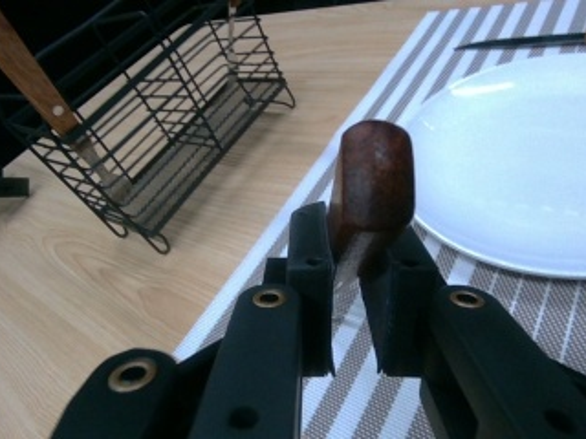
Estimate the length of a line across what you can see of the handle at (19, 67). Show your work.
Real span ≈ 1.5 cm
Opposite edges: (10, 75), (32, 57)
Span in pixels = √((32 - 10)² + (75 - 57)²) = 28 px
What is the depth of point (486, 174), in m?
0.266
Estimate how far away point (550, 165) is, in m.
0.254
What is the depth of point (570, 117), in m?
0.276
